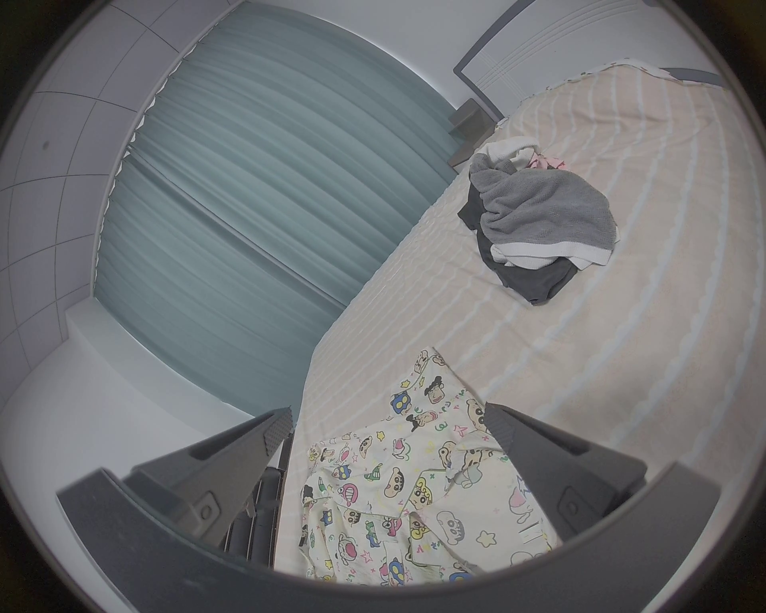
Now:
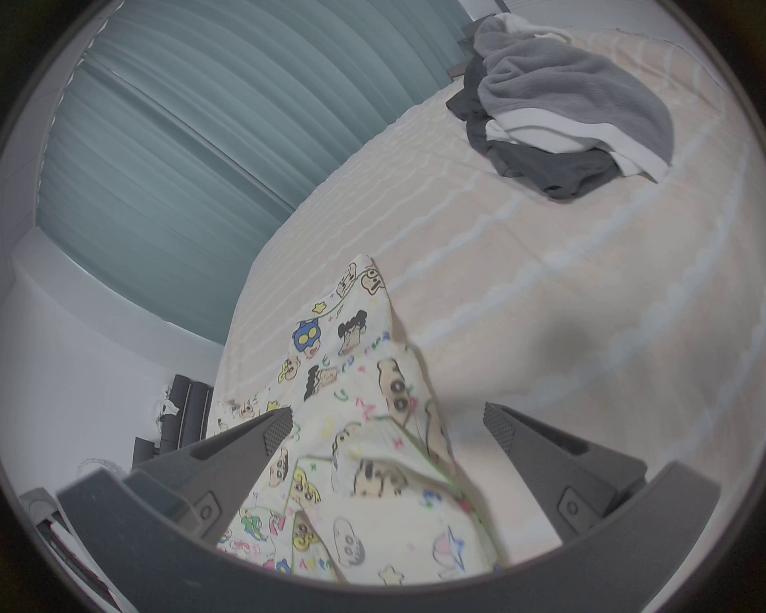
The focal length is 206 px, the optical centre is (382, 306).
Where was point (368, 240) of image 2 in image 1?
[427, 340]
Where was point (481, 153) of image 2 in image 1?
[490, 268]
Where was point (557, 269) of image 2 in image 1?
[539, 349]
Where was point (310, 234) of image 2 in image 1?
[373, 332]
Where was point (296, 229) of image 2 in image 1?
[356, 326]
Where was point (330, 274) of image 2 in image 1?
[402, 365]
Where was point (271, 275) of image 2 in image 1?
[341, 365]
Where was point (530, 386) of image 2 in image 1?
[531, 412]
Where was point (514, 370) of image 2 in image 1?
[523, 407]
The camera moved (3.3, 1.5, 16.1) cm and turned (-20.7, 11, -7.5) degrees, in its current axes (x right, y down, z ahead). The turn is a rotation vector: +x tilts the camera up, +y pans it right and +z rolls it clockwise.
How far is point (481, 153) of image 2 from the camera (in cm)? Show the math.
In image 1: (490, 268)
Lens distortion: too large to triangulate
Estimated depth ≈ 23.1 cm
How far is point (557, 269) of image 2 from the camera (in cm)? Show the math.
In image 1: (539, 349)
Lens distortion: too large to triangulate
Estimated depth ≈ 12.2 cm
